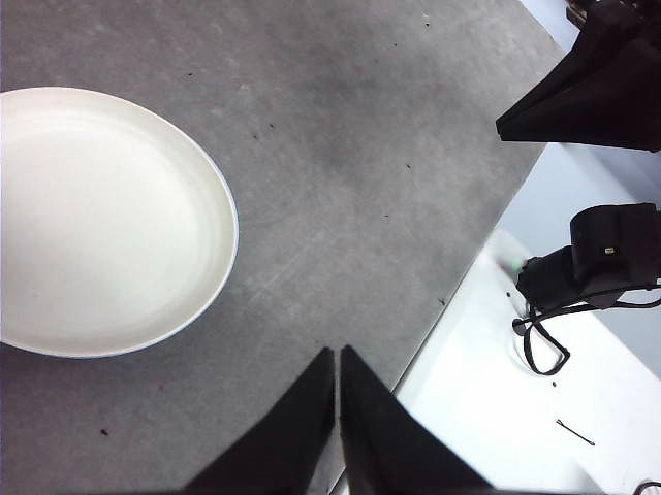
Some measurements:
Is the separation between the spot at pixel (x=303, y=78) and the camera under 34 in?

yes

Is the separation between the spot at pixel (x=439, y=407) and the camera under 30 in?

yes

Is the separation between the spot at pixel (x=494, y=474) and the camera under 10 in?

no

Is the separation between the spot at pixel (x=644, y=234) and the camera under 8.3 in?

no

